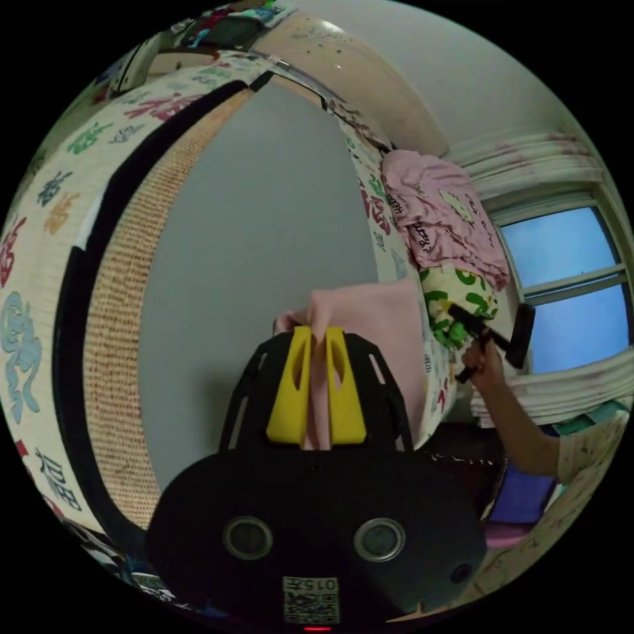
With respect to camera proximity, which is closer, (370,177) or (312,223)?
(312,223)

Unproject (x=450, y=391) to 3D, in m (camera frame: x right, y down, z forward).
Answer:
(0.950, 0.487, 1.086)

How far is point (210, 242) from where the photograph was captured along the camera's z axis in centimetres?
24.2

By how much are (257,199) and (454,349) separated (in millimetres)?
1605

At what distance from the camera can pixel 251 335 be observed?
0.267 m

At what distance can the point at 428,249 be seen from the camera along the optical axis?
817mm

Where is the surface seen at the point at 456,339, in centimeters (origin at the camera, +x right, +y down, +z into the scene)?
(86.9, 10.2, 97.8)

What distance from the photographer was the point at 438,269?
846 millimetres

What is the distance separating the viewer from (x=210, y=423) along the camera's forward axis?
20.5cm

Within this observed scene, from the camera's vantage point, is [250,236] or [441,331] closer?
[250,236]

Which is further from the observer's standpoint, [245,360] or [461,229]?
[461,229]

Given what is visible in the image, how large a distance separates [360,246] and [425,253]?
1.788ft

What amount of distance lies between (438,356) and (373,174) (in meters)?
1.110

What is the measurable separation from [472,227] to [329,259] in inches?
42.56

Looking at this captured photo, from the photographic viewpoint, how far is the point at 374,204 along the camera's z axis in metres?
0.678

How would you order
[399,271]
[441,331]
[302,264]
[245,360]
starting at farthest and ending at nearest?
[441,331] → [399,271] → [302,264] → [245,360]

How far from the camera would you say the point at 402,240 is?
2.720 ft

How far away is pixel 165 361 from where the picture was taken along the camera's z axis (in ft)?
0.604

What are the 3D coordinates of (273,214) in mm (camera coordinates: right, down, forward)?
(-91, -216, 324)

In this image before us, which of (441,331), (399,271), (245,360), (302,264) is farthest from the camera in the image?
(441,331)

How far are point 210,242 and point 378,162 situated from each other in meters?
1.366

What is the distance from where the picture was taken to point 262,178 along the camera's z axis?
31.8 centimetres

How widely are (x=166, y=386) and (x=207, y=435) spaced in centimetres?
8.4
